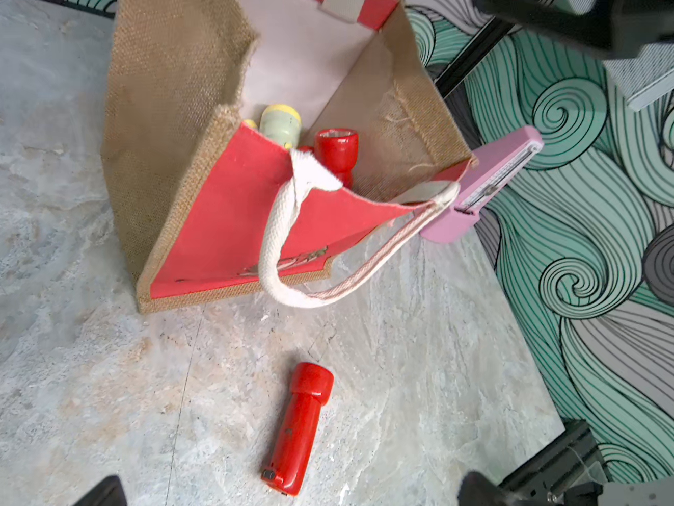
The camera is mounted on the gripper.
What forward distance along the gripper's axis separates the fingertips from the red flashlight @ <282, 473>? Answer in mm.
Estimated 155 mm.
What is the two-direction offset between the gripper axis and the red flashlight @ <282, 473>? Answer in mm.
You'd move 8 mm left and 206 mm down.
